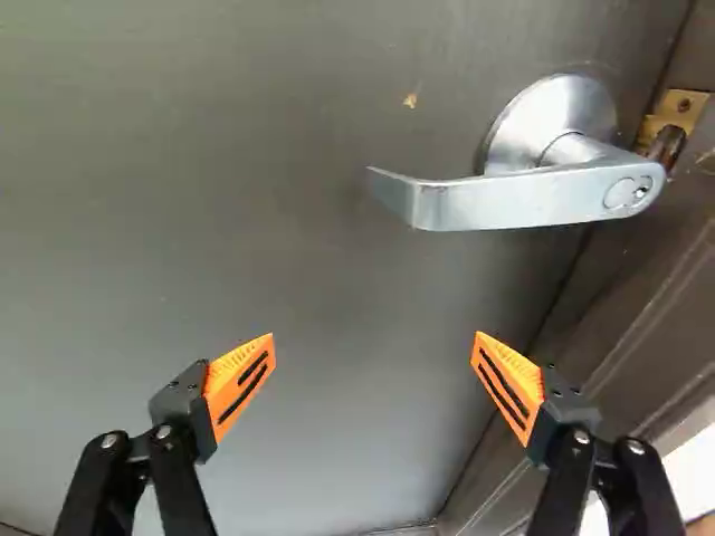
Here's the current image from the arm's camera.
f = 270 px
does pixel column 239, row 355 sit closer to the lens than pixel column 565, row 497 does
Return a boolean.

False

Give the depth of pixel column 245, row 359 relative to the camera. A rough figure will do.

Roughly 0.15 meters.

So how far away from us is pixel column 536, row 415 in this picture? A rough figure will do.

Roughly 0.11 meters.

